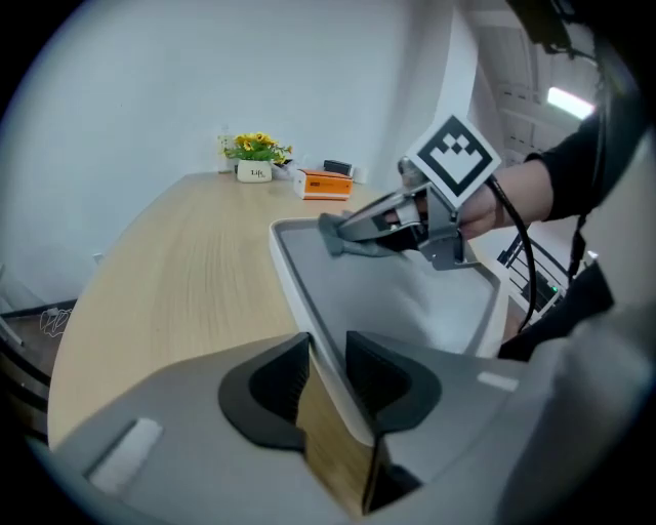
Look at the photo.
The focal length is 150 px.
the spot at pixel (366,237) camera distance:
183 mm
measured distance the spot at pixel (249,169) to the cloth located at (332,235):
465 mm
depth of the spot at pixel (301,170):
396 mm
